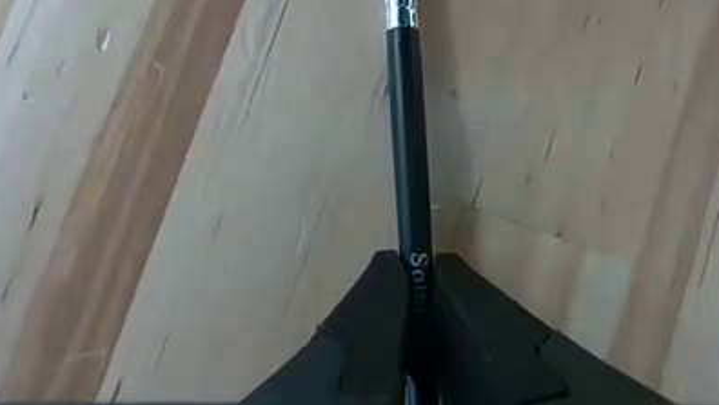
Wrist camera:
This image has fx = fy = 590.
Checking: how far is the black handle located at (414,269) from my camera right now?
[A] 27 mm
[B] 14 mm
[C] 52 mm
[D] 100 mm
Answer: D
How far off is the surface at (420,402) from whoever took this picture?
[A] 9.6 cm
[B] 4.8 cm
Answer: A
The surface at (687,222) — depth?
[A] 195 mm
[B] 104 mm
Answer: B
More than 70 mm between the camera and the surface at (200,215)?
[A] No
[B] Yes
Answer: B
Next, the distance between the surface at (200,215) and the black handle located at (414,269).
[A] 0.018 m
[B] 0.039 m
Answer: B
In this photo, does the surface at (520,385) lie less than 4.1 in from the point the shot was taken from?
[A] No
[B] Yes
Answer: B
